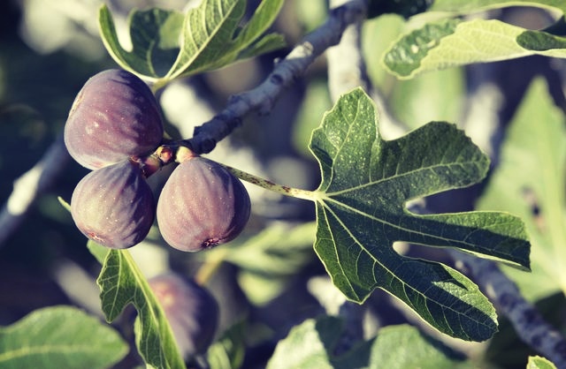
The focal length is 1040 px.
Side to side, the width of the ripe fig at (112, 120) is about 5 centimetres.
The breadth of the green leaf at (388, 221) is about 9 centimetres.
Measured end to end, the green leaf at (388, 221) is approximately 13 centimetres.
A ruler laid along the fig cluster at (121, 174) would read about 9 centimetres.
